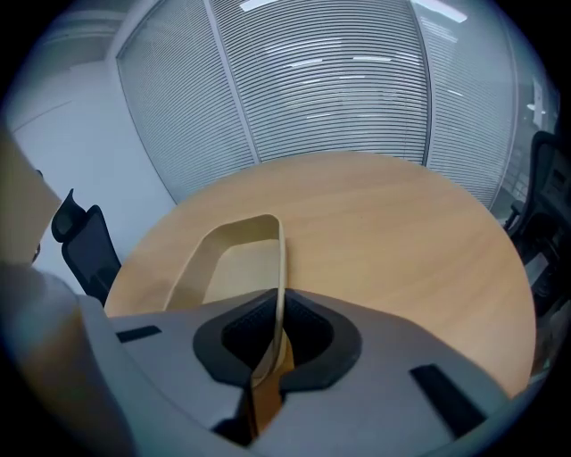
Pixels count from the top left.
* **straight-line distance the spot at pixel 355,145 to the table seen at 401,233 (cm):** 71
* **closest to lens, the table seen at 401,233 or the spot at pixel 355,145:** table seen at 401,233
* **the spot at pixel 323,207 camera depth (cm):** 25
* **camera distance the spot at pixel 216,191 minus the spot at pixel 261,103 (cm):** -9
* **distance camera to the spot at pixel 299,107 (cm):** 58
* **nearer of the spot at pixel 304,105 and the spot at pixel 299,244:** spot at pixel 299,244
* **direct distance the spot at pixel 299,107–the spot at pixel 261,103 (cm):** 21
